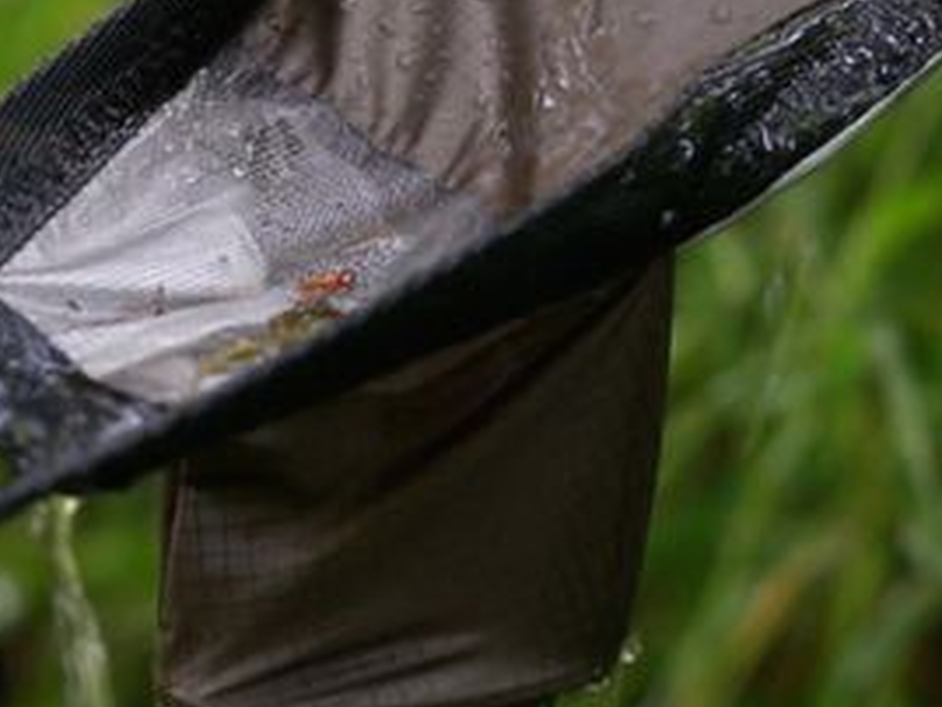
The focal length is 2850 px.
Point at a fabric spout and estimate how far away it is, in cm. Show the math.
Position in the image: (425, 533)
Opposite edges: (162, 694), (663, 386)
Apparent span = √((663 − 162)² + (694 − 386)²) = 588 px
True span ≈ 7.4 cm
Depth = focal length × true span / apparent span = 2850 × 7.4 / 588 = 35.9 cm
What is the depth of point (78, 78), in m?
0.372
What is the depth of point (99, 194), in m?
0.371
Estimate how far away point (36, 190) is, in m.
0.364
